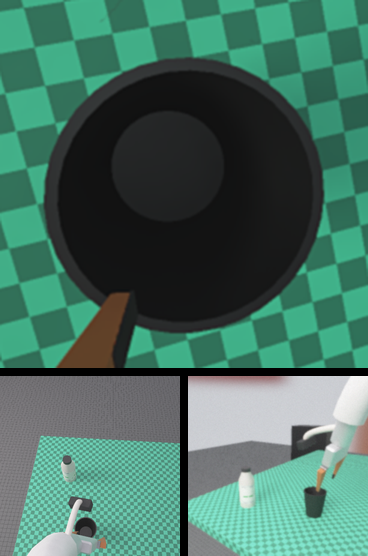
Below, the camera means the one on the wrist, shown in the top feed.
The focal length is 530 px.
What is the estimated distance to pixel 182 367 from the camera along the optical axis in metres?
0.22

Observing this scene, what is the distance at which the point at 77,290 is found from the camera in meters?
0.21

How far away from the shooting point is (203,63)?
0.13m

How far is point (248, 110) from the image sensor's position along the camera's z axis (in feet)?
0.49
